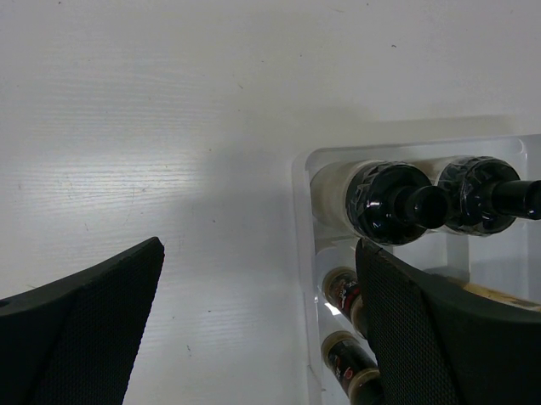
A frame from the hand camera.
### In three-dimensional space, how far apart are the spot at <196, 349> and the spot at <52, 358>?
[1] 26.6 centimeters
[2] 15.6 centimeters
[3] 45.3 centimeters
1

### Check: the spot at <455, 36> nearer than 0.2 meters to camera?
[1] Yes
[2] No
2

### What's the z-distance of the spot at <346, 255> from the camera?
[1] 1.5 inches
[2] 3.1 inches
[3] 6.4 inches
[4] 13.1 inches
4

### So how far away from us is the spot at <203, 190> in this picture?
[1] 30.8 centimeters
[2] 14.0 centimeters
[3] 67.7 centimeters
1

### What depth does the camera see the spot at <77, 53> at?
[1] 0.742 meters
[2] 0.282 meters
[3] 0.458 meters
2

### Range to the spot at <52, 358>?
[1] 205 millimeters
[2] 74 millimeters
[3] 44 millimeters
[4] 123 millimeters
2

